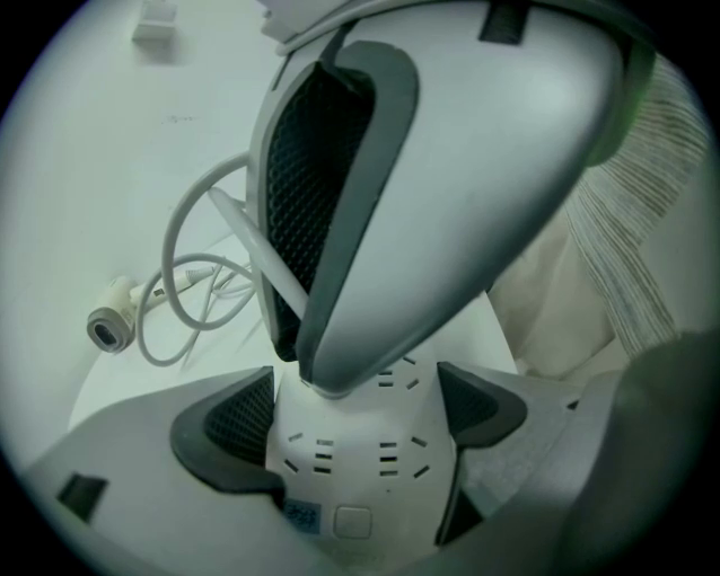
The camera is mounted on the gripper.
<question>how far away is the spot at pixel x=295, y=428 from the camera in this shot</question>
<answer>Approximately 5.7 centimetres.</answer>
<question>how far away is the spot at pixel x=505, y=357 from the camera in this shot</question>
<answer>Approximately 10.4 centimetres.</answer>
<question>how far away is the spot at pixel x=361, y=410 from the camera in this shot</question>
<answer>Approximately 6.2 centimetres.</answer>
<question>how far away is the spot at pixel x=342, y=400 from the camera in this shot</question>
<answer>Approximately 6.5 centimetres.</answer>
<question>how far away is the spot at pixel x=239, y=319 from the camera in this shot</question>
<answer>Approximately 15.3 centimetres.</answer>
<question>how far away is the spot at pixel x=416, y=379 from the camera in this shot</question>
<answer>Approximately 7.0 centimetres.</answer>
